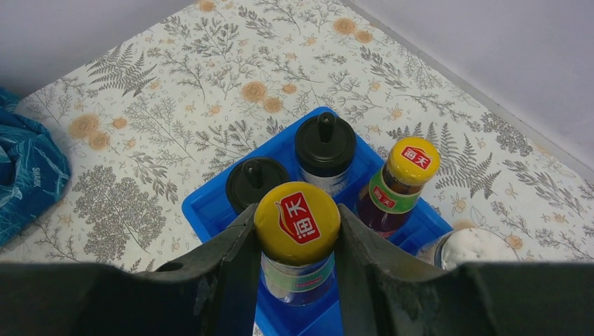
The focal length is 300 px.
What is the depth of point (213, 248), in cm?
8.8
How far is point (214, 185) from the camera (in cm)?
31.9
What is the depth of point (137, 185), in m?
0.42
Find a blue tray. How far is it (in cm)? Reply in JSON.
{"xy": [201, 209], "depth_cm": 33.2}
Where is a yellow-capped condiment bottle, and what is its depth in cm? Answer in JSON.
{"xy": [298, 216], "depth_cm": 11.3}
